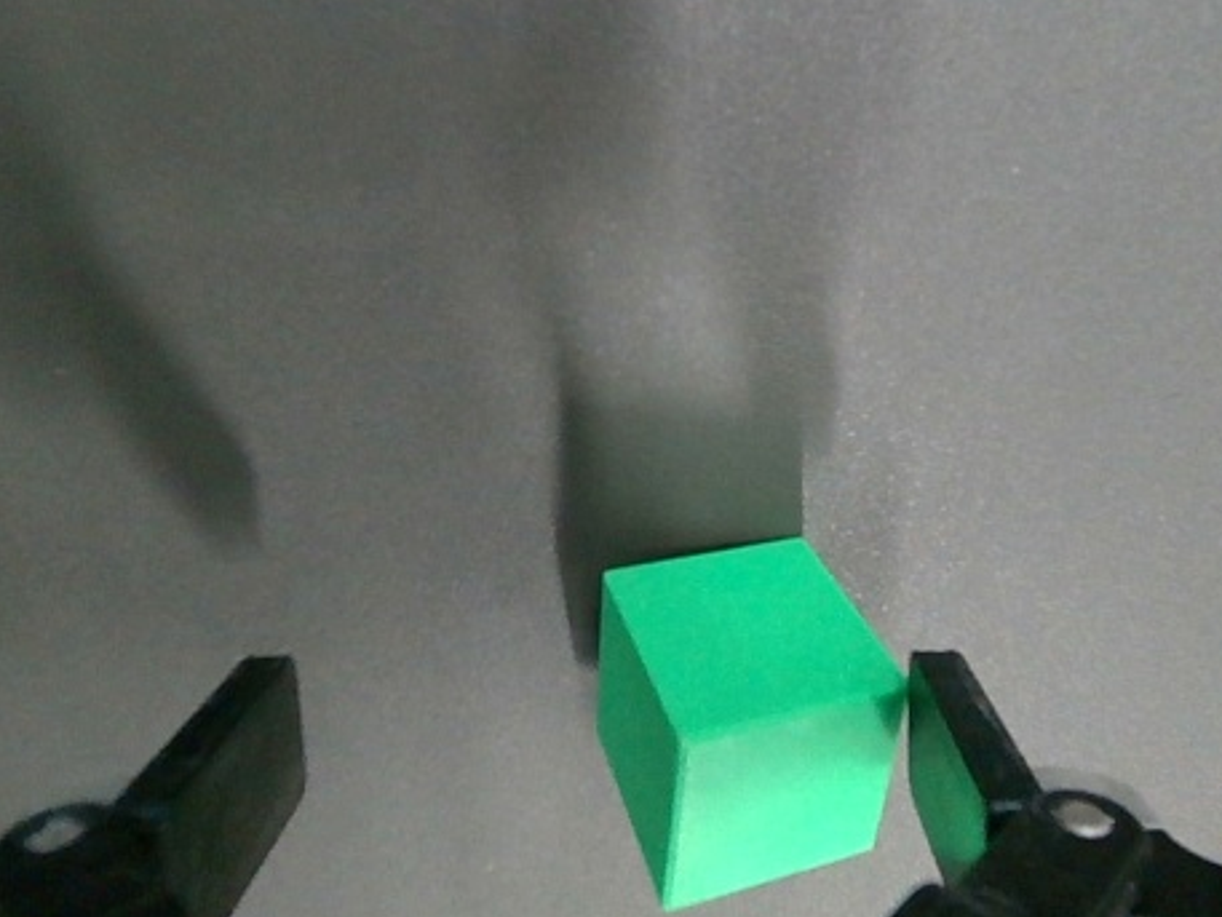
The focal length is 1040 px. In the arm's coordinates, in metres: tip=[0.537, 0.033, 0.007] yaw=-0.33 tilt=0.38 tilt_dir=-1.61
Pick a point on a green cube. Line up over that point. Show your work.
Green cube: pixel (742, 717)
Going straight down, the gripper lands at: (606, 721)
Gap right in the image ≈ 0.017 m
Gap up in the image ≈ 0.022 m
Image right, in the arm's axes = (cos(yaw), sin(yaw)) = (cos(-0.33), sin(-0.33)) = (0.946, -0.324)
Image up, in the arm's axes = (-sin(yaw), cos(yaw)) = (0.324, 0.946)
Move = gap right * image right + gap up * image up = 0.017 * (0.946, -0.324) + 0.022 * (0.324, 0.946) = (0.023, 0.015) m
Target = tip + move = (0.537, 0.033) + (0.023, 0.015) = (0.560, 0.048) m
Distance to move = sqrt(0.023^2 + 0.015^2) = 0.027 m
Lined up to begin with (within 0.02 m)? 0.027 >= 0.02, so no
